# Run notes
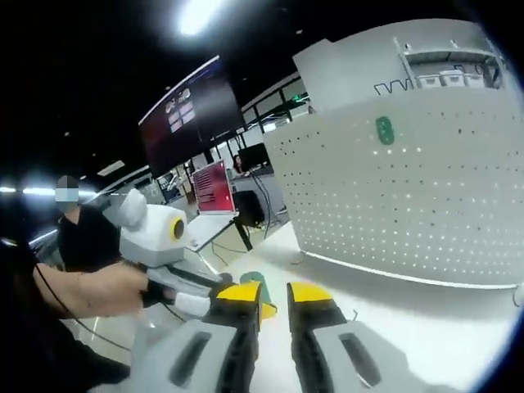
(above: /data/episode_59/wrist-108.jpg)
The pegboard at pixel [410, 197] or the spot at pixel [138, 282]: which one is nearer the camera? Pretty sure it's the spot at pixel [138, 282].
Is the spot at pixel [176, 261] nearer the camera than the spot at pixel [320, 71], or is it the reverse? The spot at pixel [176, 261] is in front.
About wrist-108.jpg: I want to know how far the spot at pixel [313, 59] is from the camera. Somewhere near 207.3 cm.
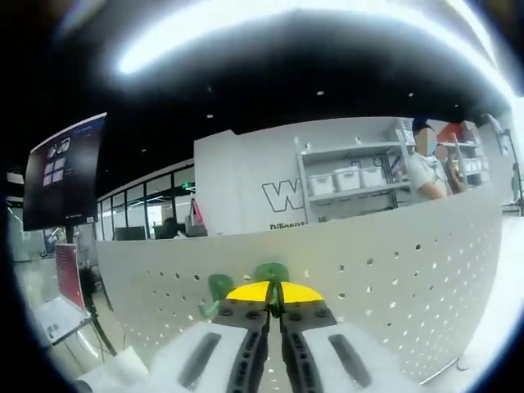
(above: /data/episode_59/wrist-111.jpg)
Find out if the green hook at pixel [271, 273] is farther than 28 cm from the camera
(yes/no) no
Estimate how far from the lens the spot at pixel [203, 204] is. I'd say 263.9 cm.
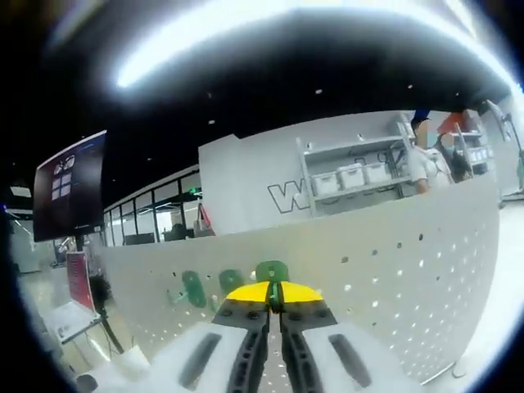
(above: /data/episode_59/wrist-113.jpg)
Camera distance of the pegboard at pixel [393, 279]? The camera is 11.5 cm from the pegboard at pixel [393, 279].
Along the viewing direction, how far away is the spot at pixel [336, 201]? 240.9 cm from the camera.
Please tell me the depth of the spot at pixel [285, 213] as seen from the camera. Roughly 261.8 cm from the viewpoint.
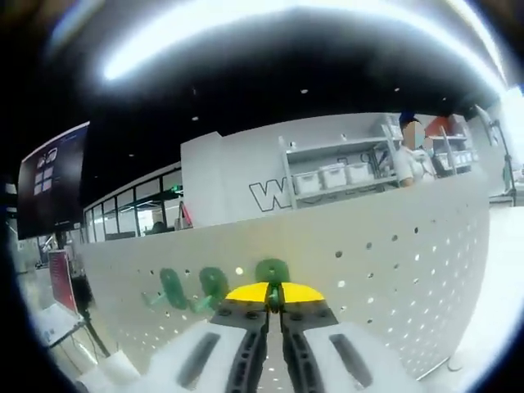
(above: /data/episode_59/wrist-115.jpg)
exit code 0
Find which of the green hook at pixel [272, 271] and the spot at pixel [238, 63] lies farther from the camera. The spot at pixel [238, 63] sits farther back.
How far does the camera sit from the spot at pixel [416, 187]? Somewhere near 11.4 cm.
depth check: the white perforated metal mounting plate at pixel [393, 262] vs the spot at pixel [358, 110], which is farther The spot at pixel [358, 110] is further away.
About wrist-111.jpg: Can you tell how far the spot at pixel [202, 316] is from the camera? Roughly 13.8 cm from the viewpoint.
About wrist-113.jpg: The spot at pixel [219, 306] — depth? Maybe 15.0 cm.
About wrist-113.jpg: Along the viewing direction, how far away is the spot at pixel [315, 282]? Depth: 13.1 cm.
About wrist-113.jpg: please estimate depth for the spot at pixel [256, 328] Its depth is about 5.6 cm.
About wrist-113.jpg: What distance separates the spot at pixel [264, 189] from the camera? Depth: 271.3 cm.
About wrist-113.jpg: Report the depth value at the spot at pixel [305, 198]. Maybe 257.3 cm.
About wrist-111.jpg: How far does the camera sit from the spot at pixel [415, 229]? Roughly 11.1 cm from the viewpoint.
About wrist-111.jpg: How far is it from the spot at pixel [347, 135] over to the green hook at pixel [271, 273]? I get 297.3 cm.
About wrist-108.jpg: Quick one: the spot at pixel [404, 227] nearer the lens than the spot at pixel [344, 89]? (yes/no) yes
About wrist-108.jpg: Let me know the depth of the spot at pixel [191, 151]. Maybe 66.1 cm.
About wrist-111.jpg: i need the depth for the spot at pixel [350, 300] 11.8 cm, roughly.
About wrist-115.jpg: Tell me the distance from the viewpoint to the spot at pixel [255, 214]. Depth: 262.3 cm.
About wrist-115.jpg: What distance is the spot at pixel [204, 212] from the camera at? 254.7 cm, roughly.
